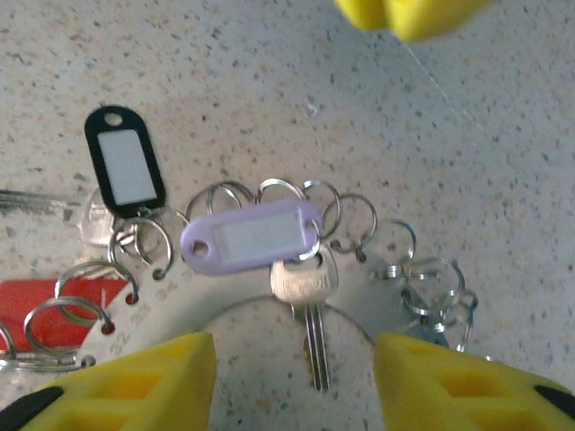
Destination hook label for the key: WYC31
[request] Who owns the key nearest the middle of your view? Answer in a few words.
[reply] Can't tell from the photo.
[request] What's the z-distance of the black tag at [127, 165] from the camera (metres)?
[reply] 0.136
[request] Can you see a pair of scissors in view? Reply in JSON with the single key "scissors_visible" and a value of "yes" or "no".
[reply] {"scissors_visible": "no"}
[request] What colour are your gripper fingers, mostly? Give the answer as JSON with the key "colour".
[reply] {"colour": "yellow"}
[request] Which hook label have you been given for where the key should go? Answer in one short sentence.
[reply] The key should go to the hook labelled WYC31.
